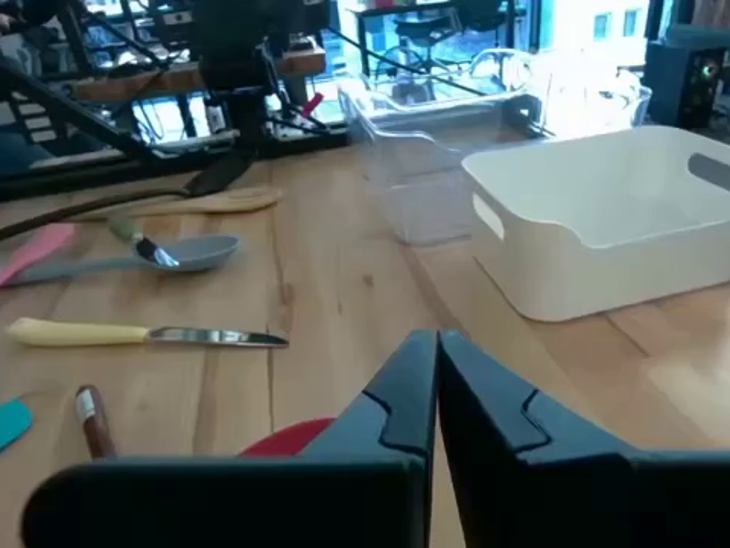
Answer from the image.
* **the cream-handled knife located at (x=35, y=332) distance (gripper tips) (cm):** 37.6
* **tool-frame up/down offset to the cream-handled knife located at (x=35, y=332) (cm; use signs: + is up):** -11.5
